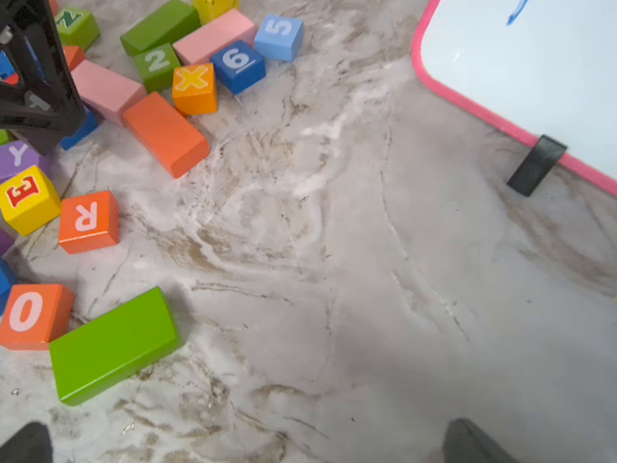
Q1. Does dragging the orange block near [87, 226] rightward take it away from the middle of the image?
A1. no

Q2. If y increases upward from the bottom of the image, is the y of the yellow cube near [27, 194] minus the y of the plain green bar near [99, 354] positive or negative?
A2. positive

